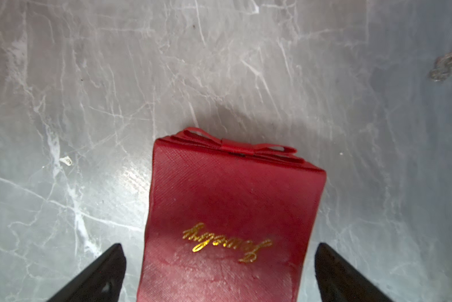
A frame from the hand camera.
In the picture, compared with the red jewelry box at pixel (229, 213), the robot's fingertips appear lower.
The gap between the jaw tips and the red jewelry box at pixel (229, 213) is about 1.9 cm.
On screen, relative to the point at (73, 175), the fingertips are lower.
